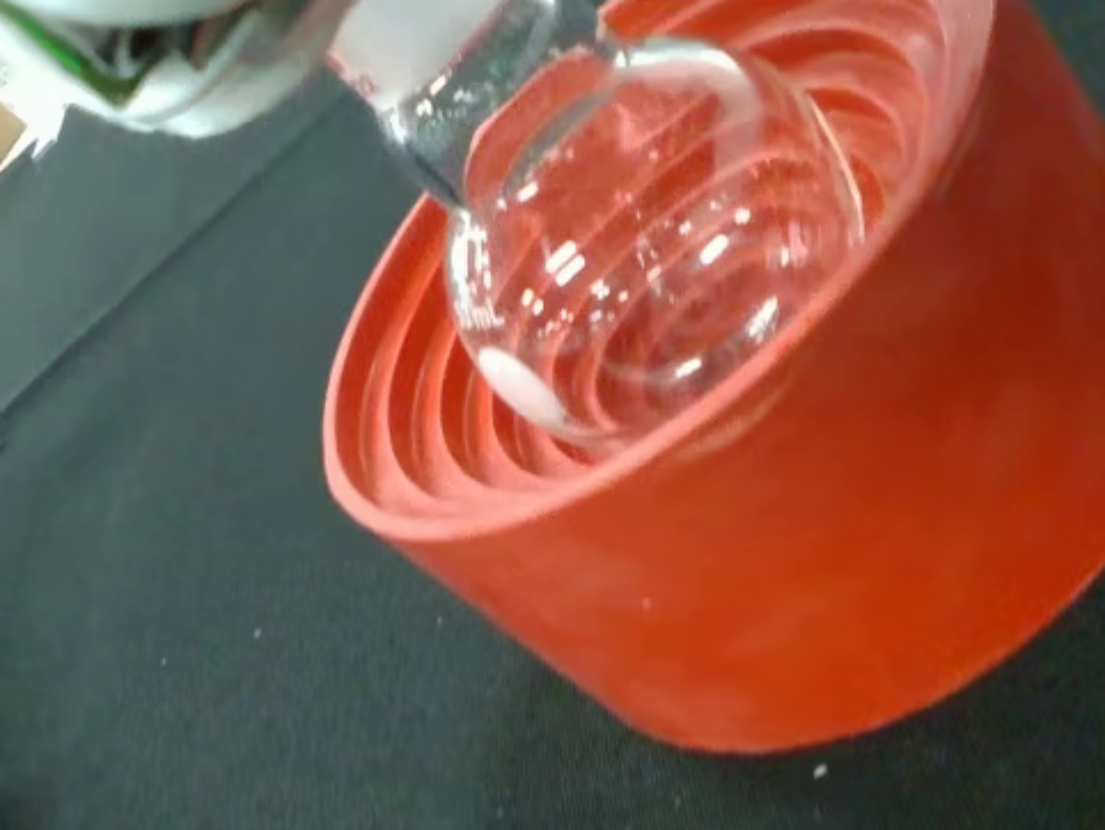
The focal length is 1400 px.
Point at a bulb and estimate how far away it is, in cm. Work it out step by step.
Location: (663, 209)
Edge pixels: (479, 368), (788, 83)
Size in the image = √((788 - 479)² + (368 - 83)²) = 420 px
Actual size ≈ 4.7 cm
Distance = focal length × actual size / size in the image = 1400 × 4.7 / 420 = 15.7 cm
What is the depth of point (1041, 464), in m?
0.143
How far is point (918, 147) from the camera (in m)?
0.134
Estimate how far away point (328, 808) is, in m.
0.227
